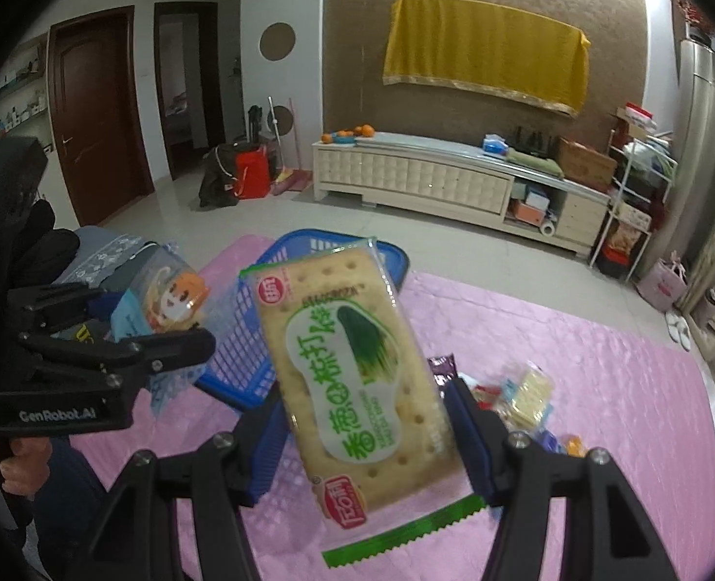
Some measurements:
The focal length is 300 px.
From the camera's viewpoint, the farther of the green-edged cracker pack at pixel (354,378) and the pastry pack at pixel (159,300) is the pastry pack.
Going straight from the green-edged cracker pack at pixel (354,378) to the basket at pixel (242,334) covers 281 mm.
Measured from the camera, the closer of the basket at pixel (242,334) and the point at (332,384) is the point at (332,384).
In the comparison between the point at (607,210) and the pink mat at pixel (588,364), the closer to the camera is the pink mat at pixel (588,364).
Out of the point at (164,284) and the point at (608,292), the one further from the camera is the point at (608,292).
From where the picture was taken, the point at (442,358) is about 377 mm away.
